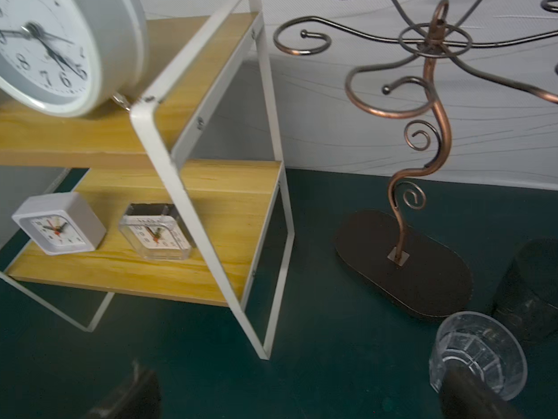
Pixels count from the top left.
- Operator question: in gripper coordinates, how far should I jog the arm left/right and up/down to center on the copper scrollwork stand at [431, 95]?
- 118 mm to the right and 59 mm up.
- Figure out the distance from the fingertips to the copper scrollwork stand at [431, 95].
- About 258 mm.
